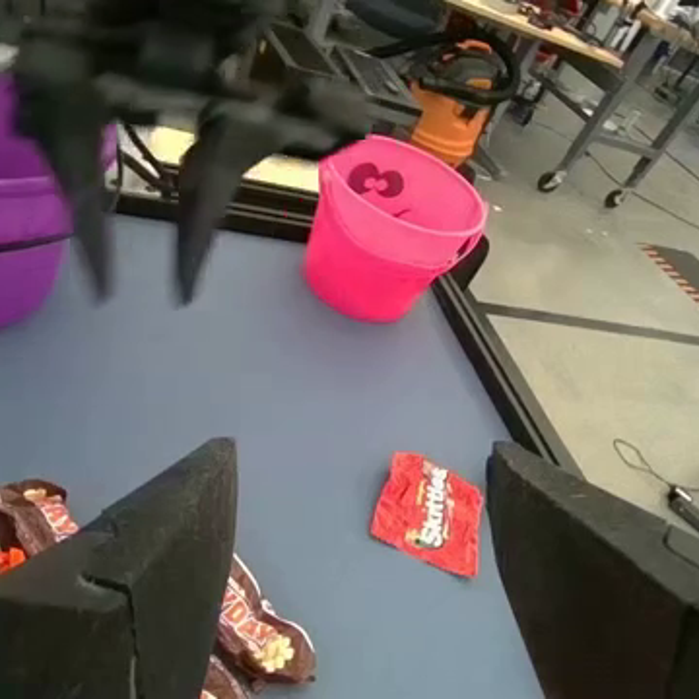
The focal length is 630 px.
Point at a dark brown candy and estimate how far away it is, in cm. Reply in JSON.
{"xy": [28, 513], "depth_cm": 31.2}
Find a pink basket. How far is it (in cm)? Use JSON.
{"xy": [369, 261], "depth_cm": 51.2}
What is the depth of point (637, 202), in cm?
402.8
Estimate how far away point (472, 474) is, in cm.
47.7
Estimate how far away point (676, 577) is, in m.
0.062
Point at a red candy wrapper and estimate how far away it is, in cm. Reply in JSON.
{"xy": [426, 521], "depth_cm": 41.8}
